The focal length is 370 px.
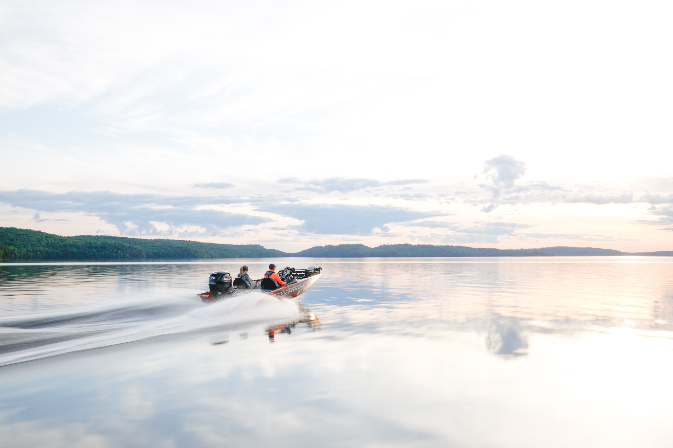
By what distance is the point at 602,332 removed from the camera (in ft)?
44.7

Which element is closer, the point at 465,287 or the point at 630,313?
the point at 630,313

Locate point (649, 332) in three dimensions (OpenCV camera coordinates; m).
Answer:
(11.51, 3.99, 13.76)

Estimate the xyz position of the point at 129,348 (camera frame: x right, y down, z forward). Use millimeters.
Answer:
(-6591, 3952, 11891)

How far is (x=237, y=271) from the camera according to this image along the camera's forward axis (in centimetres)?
6719

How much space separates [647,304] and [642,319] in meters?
5.79

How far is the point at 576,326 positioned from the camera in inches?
584

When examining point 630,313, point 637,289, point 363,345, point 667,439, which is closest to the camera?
point 667,439

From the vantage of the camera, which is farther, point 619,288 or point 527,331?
point 619,288

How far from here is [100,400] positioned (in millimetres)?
7414

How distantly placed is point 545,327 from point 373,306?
8.40m

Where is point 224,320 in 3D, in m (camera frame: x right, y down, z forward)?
(-5.02, 4.36, 16.83)

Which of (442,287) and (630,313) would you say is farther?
(442,287)

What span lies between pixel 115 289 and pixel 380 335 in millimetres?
25239

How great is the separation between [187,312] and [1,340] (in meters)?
7.35

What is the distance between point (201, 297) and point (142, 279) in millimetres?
23561

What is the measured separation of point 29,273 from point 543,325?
60066mm

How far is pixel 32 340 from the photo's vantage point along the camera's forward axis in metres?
12.6

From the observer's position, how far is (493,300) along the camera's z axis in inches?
885

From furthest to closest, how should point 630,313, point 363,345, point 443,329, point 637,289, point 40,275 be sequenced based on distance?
point 40,275 → point 637,289 → point 630,313 → point 443,329 → point 363,345

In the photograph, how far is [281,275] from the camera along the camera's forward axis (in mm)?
24531

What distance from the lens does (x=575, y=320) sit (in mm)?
16094

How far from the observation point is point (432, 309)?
19.2 m
